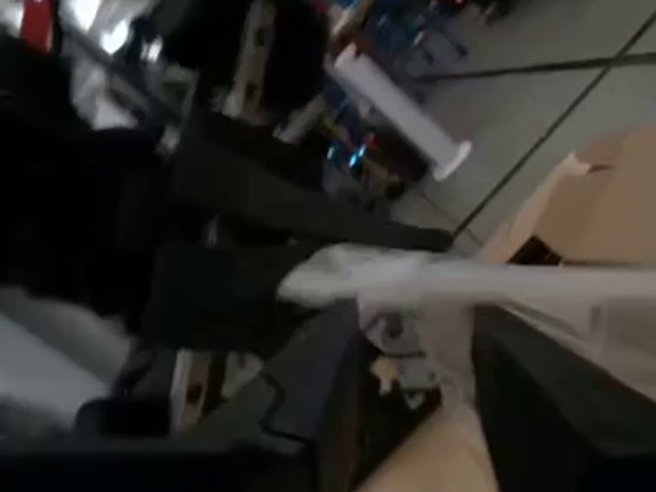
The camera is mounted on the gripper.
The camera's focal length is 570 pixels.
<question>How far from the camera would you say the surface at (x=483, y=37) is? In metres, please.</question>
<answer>~4.35m</answer>
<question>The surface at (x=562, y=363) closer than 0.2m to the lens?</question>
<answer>yes</answer>
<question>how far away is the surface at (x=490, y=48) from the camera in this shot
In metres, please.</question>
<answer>~4.00m</answer>
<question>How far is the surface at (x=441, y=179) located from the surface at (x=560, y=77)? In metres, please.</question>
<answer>~0.79m</answer>
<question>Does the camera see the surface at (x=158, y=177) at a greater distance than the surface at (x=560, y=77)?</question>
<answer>no</answer>
